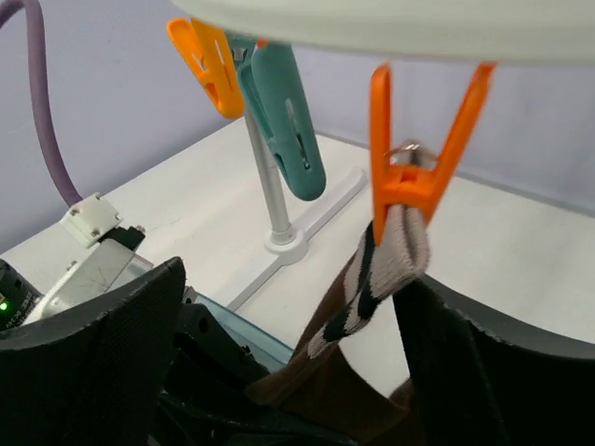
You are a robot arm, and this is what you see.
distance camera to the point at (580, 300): 39.8 cm
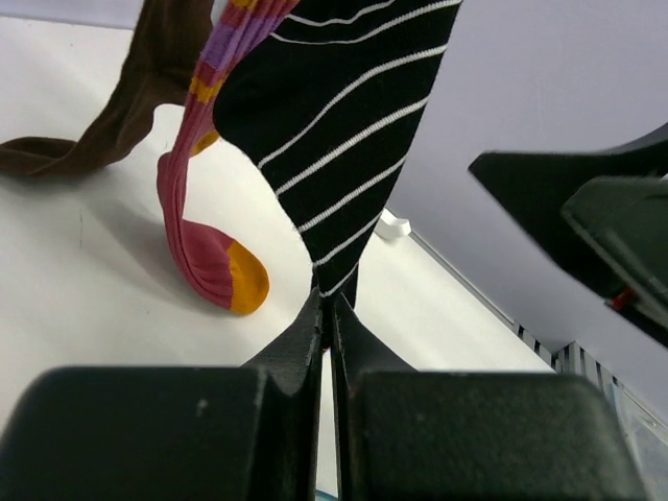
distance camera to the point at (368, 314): 38.6 cm
